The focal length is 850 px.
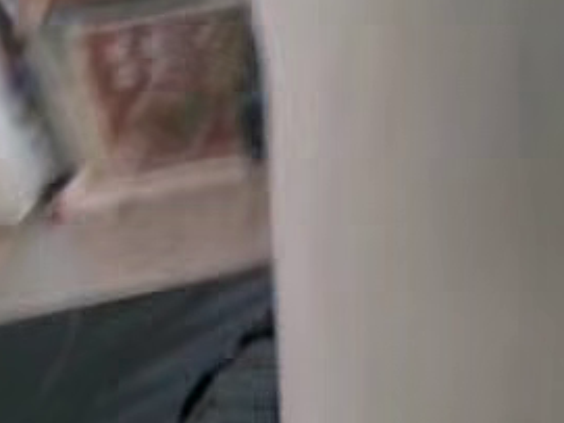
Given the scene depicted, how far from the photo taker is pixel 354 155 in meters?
0.06

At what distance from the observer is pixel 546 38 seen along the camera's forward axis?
0.153ft

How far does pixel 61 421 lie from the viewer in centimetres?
50.6

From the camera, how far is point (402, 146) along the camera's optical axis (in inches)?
2.05

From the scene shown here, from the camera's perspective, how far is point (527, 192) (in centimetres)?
5.1

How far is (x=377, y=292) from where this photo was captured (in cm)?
5.6

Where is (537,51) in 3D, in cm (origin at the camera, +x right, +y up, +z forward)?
(1.4, 0.9, 4.7)

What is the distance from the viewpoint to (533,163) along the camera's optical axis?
0.163 feet

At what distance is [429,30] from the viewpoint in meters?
0.05

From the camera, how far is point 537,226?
0.168 ft

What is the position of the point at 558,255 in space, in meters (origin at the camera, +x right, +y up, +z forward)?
(0.017, -0.003, 0.051)
